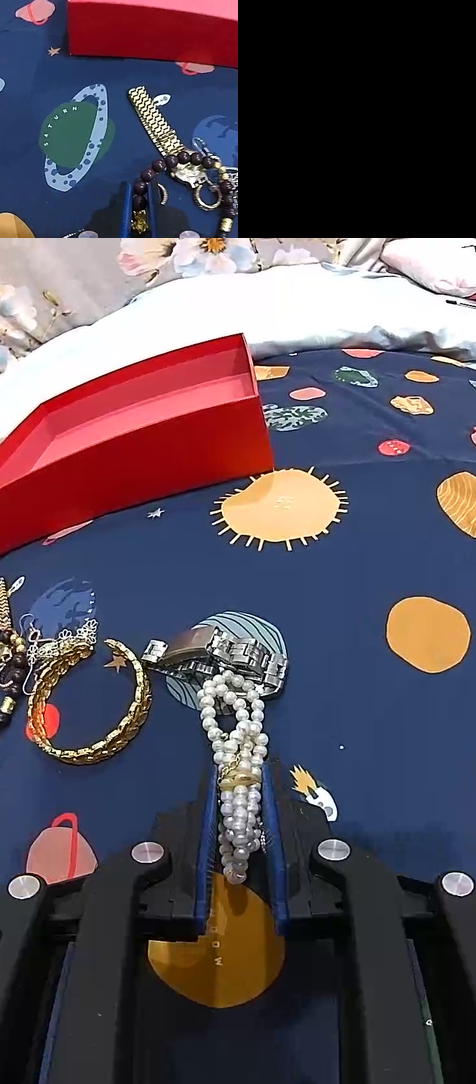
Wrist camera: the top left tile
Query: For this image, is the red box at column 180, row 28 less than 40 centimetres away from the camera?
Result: yes
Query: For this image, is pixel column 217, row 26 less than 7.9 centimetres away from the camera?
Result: no
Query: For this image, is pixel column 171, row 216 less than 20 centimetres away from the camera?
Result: yes
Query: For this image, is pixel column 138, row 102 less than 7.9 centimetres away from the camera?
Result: no
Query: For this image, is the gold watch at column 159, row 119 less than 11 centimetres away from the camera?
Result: no
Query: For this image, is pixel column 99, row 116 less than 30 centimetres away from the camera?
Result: yes
